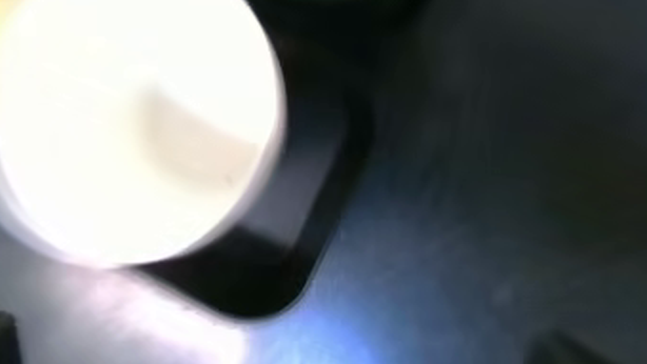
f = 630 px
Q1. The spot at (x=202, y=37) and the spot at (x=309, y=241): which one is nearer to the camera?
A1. The spot at (x=202, y=37).

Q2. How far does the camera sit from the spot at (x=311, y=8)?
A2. 203 mm.

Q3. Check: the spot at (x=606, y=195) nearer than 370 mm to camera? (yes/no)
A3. Yes.

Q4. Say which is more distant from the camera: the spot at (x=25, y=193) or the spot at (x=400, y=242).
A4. The spot at (x=400, y=242).

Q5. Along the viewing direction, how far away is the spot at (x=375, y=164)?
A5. 209 mm.

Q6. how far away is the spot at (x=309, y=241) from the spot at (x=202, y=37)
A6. 103 mm.

